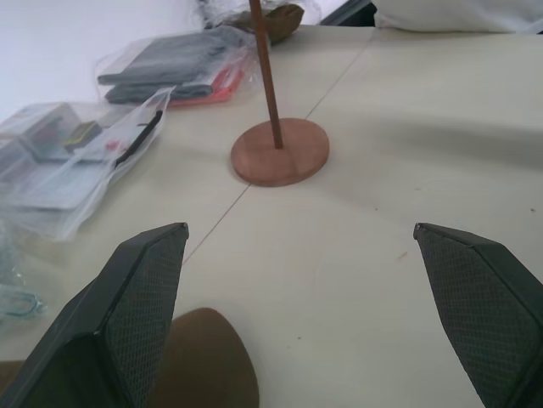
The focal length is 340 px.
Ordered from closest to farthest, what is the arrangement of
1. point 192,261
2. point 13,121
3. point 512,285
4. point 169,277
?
point 512,285, point 169,277, point 192,261, point 13,121

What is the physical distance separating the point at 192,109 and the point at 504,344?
608 millimetres

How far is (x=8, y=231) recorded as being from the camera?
416 mm

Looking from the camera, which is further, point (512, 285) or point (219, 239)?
point (219, 239)

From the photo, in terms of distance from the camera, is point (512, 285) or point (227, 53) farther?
point (227, 53)

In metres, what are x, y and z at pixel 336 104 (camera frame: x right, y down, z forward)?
(0.102, -0.160, 0.537)

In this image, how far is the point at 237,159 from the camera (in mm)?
464

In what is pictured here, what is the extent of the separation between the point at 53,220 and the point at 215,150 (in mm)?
236

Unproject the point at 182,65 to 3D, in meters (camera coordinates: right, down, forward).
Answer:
(-0.165, -0.255, 0.609)

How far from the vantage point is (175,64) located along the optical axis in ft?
2.02

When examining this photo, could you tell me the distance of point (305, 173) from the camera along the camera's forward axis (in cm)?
42.8

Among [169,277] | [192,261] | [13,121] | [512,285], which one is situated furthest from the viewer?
[13,121]

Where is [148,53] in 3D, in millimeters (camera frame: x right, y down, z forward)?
(-258, -313, 685)

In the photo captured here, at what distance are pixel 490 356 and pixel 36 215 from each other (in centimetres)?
51.5

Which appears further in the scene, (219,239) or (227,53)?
(227,53)

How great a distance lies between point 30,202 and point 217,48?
0.42 meters

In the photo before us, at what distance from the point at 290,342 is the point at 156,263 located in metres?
0.24

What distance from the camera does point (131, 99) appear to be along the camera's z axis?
0.62 m

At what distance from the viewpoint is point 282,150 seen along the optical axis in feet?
1.51

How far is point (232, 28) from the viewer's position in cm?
65.1

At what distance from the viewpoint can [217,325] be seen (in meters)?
0.28

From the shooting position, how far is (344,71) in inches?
23.82

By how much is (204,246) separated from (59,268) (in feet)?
0.59
